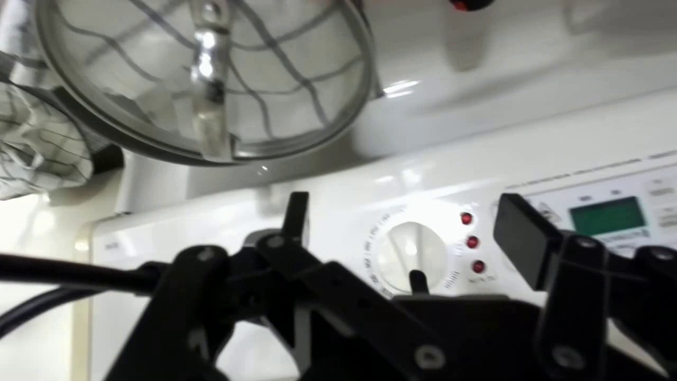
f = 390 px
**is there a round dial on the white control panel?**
yes, there's a white round dial with markings around it.

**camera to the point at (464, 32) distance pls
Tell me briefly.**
36.0 centimetres or so.

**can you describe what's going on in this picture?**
a black gripper is reaching over a white appliance with controls and a small green display on its front panel. a round glass lid with a metal rim sits on top at the upper left, and some checked cloth is visible off to the left. the view is tilted and a bit blurry.

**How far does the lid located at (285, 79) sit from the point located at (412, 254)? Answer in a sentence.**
I get 16.1 centimetres.

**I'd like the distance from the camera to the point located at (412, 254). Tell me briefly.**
29.6 centimetres from the camera.

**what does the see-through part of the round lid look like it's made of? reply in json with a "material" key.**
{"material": "glass"}

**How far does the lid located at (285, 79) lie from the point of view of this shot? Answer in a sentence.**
I'd estimate 21.5 centimetres.

